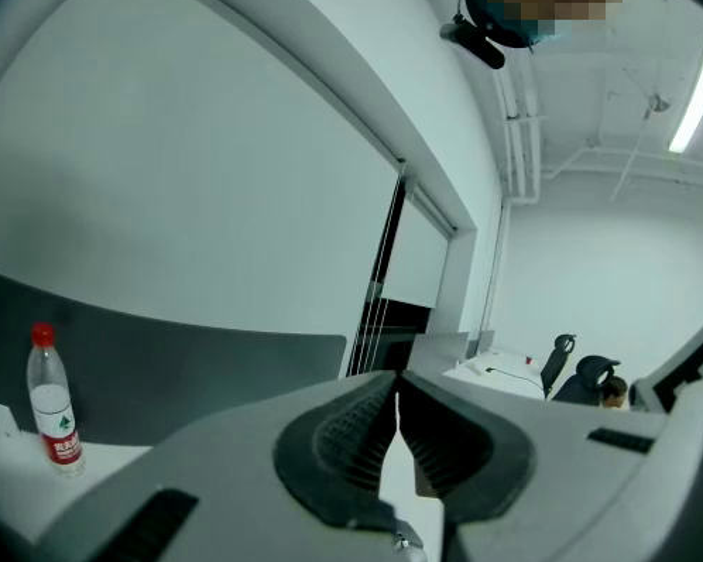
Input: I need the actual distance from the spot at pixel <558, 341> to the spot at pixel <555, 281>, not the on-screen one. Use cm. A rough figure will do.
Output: 95 cm
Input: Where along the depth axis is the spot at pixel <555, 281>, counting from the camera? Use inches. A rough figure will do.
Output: 70 in
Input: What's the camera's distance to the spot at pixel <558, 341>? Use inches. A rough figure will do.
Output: 50 in
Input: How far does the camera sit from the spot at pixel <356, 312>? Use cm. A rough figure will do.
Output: 84 cm
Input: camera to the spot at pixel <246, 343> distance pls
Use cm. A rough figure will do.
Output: 37 cm
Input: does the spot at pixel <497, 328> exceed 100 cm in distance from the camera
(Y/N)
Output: Y
